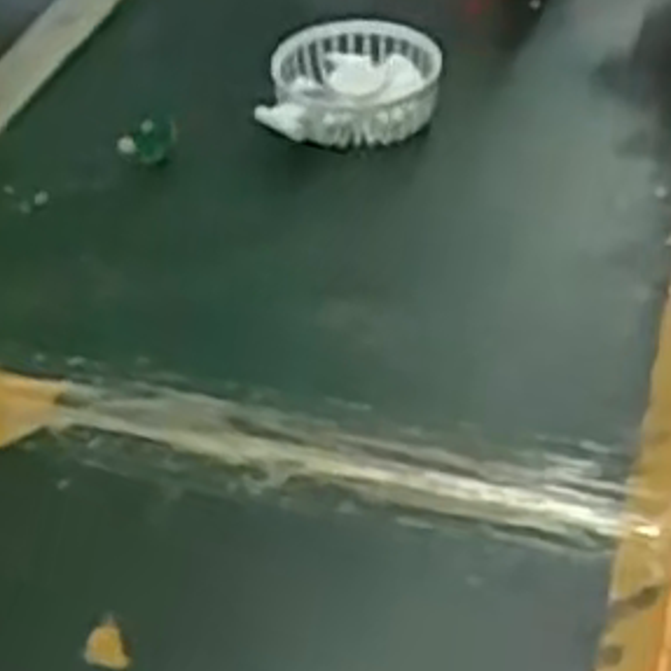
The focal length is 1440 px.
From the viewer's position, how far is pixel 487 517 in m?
0.565

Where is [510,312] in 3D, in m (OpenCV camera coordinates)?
(0.080, -0.011, 0.660)

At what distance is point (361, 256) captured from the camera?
27.71 inches

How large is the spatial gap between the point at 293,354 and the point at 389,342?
44mm

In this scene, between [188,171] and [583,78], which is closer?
[188,171]

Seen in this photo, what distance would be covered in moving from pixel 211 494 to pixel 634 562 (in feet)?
0.544

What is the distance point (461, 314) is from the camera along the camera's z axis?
0.660 meters

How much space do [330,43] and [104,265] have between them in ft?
0.677

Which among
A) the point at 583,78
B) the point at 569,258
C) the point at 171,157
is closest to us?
the point at 569,258

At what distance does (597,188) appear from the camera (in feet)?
2.440

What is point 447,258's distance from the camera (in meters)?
0.692

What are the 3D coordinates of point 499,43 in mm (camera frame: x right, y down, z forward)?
(102, -182, 888)

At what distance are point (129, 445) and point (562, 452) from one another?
177 millimetres

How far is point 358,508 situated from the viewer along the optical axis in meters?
0.570

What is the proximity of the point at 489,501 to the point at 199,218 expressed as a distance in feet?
0.807

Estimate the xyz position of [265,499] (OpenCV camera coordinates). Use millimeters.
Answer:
(-28, 65, 575)

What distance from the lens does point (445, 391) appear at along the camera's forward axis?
623 millimetres

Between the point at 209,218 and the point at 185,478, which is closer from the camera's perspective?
the point at 185,478

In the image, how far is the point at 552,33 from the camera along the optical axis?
894 millimetres

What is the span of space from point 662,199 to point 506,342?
0.154 meters

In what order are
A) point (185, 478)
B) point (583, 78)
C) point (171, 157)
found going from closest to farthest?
point (185, 478), point (171, 157), point (583, 78)

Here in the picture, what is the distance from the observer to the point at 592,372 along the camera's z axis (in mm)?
628

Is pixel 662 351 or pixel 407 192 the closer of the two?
pixel 662 351
